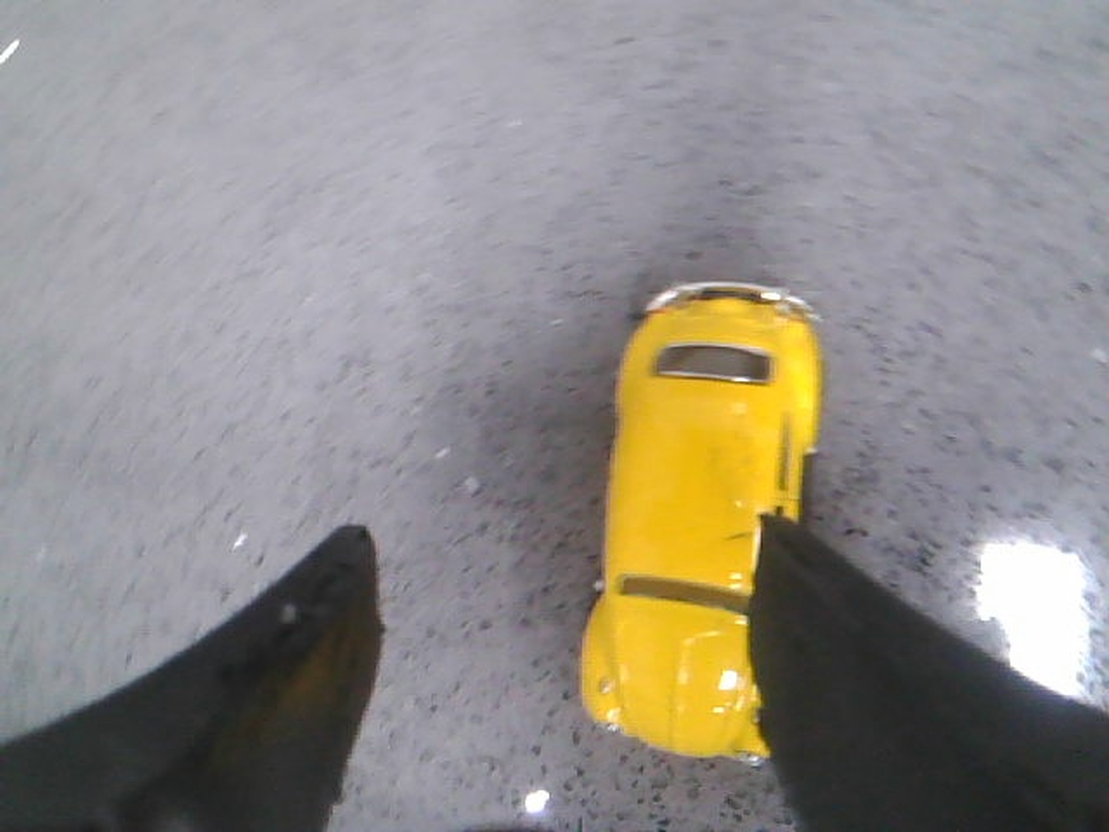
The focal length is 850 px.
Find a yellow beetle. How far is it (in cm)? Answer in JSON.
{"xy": [718, 394], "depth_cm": 17.5}
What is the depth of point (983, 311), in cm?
20.1
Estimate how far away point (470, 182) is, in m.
0.242
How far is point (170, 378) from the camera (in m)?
0.258
